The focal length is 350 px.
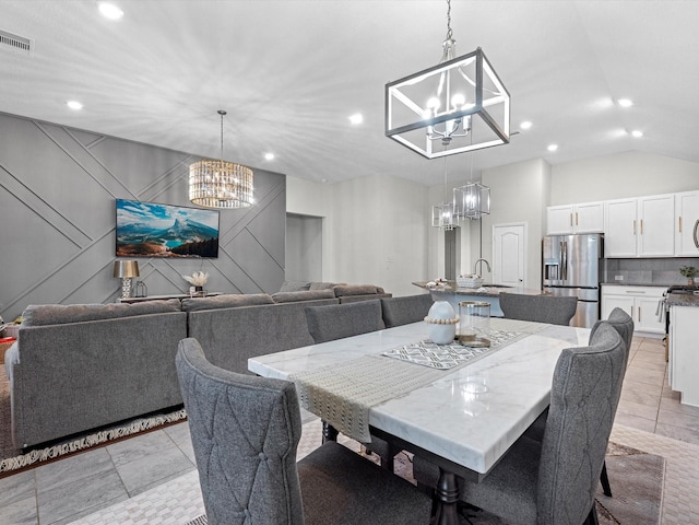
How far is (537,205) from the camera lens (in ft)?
19.6

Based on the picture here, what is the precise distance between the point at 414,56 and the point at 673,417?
3494 millimetres

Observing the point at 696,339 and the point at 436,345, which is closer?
the point at 436,345

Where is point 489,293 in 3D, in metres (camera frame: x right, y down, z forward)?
(1.42, 0.31, 3.56)

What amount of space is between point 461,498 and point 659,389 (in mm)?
3169

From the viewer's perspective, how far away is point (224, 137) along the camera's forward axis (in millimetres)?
5004

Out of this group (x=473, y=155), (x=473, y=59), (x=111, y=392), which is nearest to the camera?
(x=473, y=59)

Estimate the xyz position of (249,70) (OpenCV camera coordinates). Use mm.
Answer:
(-939, -1801, 3312)

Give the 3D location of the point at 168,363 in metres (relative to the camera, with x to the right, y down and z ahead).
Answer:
(-1.32, 0.74, 2.58)

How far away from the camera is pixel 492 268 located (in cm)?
669

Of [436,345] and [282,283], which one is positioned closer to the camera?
[436,345]

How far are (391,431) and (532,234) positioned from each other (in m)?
6.05

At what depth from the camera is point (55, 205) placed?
4523 mm

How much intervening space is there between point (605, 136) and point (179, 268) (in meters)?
6.56

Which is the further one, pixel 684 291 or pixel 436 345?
pixel 684 291

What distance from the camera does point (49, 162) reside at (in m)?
4.49

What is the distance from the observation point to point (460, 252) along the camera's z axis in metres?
8.21

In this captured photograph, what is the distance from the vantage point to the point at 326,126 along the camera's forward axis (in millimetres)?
4645

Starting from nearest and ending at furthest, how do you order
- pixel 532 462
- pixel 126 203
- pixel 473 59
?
pixel 532 462, pixel 473 59, pixel 126 203

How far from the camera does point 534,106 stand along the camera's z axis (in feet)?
13.3

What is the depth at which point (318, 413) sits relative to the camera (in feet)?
3.54

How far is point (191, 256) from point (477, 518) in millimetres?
5286

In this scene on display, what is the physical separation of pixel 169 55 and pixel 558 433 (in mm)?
3745
